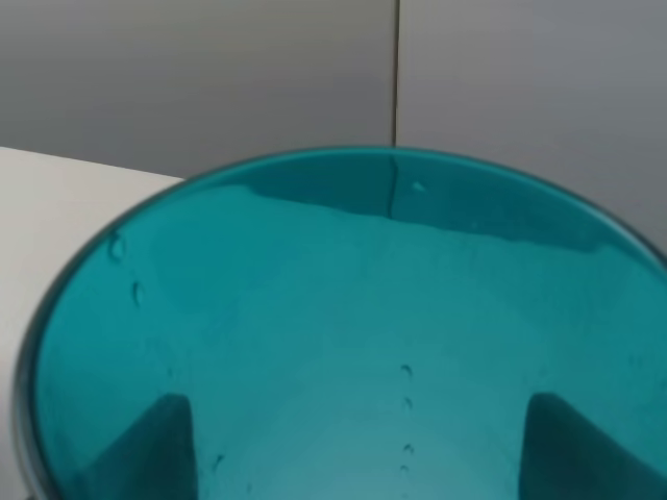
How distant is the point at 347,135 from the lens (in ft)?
1.506

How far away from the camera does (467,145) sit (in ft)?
1.392

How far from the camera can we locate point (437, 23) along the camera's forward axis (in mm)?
385
